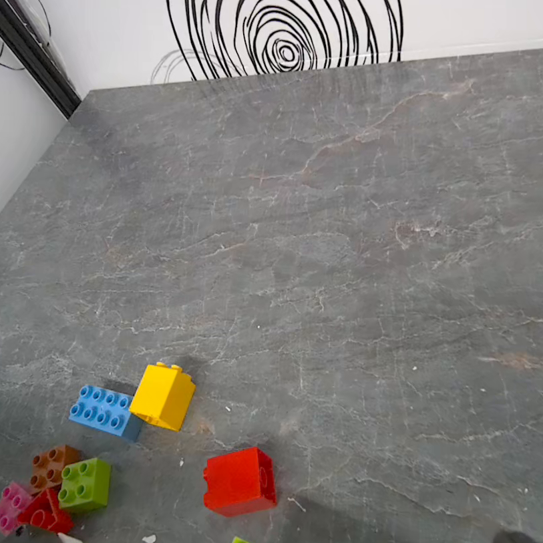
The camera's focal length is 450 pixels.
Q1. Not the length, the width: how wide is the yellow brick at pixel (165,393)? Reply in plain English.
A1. To grasp the yellow brick at pixel (165,393), the gripper must open about 1.7 inches.

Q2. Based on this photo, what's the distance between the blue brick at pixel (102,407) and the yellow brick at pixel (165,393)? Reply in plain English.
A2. The estimated distance from the yellow brick at pixel (165,393) to the blue brick at pixel (102,407) is 2.8 inches.

